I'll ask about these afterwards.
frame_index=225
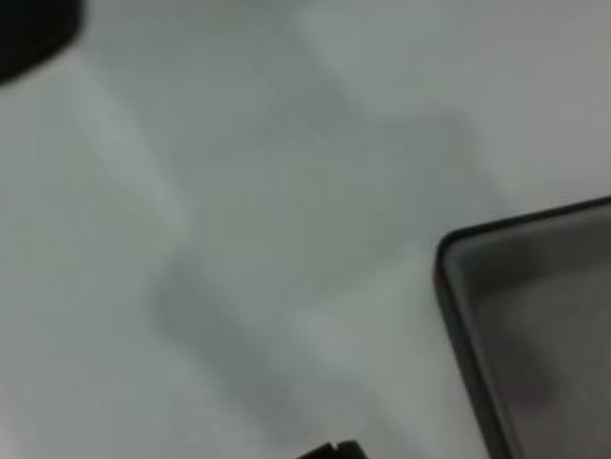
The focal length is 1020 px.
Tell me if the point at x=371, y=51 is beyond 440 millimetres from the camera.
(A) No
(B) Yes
(A) No
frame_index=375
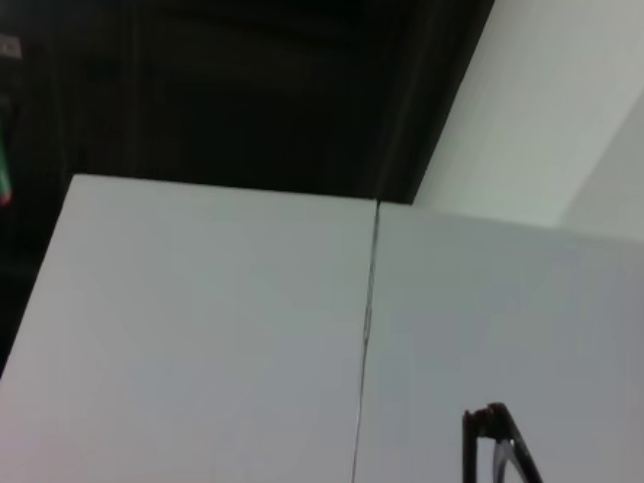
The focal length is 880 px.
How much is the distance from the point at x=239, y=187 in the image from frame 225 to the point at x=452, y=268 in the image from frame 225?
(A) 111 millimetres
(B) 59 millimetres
(B) 59 millimetres
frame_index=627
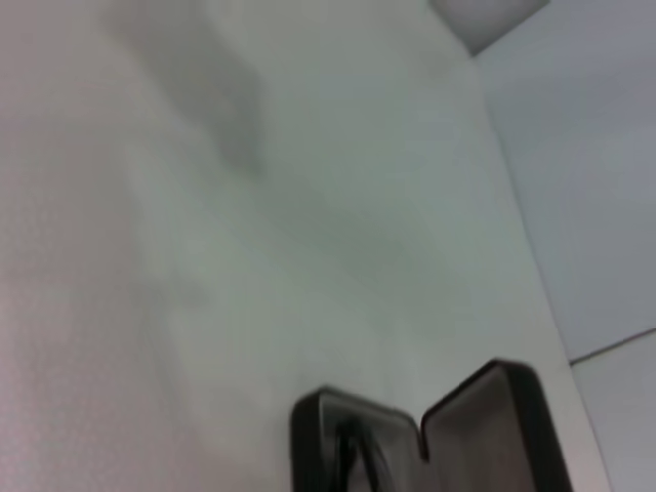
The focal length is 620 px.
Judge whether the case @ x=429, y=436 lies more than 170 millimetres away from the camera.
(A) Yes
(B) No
(A) Yes
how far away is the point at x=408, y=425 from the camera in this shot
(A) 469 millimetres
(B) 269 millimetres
(B) 269 millimetres
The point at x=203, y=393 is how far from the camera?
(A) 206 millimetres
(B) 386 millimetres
(A) 206 millimetres
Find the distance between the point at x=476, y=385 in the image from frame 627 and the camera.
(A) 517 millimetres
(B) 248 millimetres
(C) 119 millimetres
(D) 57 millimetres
(B) 248 millimetres
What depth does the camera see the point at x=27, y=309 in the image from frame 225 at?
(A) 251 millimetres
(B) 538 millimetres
(A) 251 millimetres
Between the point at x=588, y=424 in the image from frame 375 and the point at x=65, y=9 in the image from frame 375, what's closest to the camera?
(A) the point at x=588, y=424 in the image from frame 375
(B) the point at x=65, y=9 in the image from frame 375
(A) the point at x=588, y=424 in the image from frame 375
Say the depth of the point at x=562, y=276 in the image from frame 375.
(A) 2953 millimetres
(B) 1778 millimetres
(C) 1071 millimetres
(C) 1071 millimetres
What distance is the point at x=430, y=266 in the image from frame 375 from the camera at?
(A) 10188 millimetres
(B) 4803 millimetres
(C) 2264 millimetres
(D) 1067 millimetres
(D) 1067 millimetres
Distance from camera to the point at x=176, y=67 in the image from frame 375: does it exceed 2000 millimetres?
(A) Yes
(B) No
(A) Yes
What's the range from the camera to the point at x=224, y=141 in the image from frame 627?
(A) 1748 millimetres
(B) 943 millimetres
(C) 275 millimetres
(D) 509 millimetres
(C) 275 millimetres
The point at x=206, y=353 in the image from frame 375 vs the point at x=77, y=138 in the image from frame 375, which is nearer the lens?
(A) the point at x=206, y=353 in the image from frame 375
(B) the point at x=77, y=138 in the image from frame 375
(A) the point at x=206, y=353 in the image from frame 375
